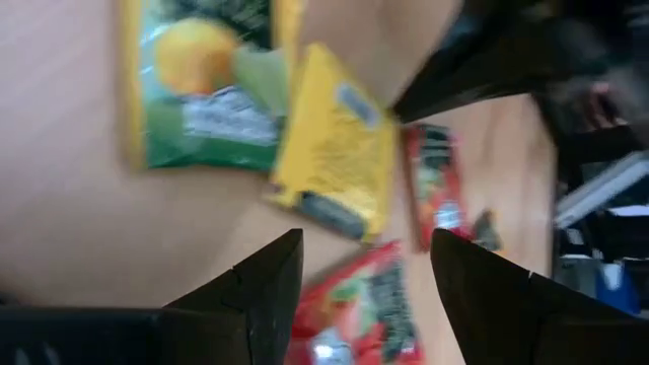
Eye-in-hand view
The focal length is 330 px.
Between the spot at (39, 340) and the spot at (20, 98), which is nearer the lens?
Answer: The spot at (39, 340)
does the spot at (129, 61) exceed 50mm in distance from the camera
(yes/no)
Answer: Yes
Looking at this photo, what's the depth of the spot at (150, 229)? (Unit: mm)
Answer: 93mm
Distance from the spot at (129, 61) to the spot at (20, 98)? (Unit: mm)
Answer: 27mm
Estimate how far from the lens the spot at (470, 114) is. (Unit: mm)
Answer: 261mm
Which has the lower depth value, the spot at (169, 215) or the spot at (430, 124)?
Answer: The spot at (169, 215)
